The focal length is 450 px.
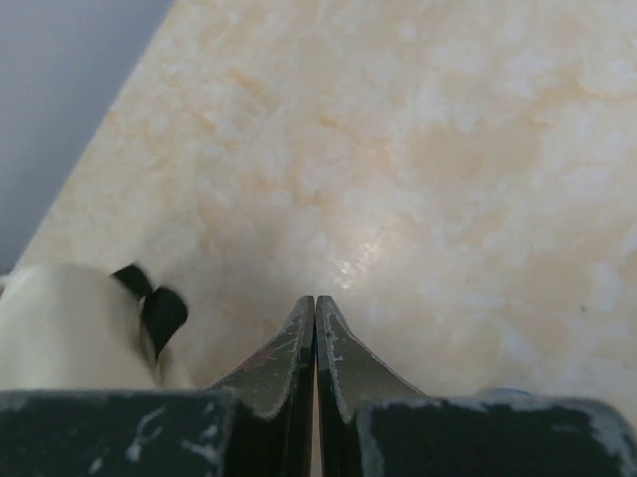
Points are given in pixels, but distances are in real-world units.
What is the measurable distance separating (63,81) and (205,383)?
0.367 metres

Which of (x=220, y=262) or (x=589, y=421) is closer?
(x=589, y=421)

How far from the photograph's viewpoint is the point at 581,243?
9.56 inches

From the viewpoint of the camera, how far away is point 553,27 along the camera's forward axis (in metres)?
0.267

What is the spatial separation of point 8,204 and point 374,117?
467 mm

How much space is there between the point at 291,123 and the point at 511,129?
164 millimetres

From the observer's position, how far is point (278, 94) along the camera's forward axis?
367mm

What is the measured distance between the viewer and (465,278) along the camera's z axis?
0.271 meters

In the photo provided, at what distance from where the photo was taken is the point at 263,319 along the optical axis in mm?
341

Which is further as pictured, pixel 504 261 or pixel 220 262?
pixel 220 262

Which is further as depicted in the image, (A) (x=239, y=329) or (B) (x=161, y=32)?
(B) (x=161, y=32)

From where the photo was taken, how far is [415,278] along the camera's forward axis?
287 mm

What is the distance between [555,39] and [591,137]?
6.7 cm

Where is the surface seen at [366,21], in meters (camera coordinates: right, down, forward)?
(0.036, -0.162, 0.335)

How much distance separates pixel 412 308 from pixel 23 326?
0.210 metres

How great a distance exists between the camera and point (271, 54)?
377mm

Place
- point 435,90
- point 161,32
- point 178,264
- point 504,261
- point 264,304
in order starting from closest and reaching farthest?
point 504,261, point 435,90, point 264,304, point 178,264, point 161,32

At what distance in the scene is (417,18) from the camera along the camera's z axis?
1.031ft

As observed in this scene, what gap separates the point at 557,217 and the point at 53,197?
566 mm

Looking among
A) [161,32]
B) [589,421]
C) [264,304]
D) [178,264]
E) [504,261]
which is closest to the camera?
[589,421]

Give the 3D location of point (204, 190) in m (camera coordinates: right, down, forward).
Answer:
(-0.098, -0.042, 0.392)

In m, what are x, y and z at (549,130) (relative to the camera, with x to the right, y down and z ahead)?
(0.136, -0.063, 0.260)

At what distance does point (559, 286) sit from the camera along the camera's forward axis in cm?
24.5
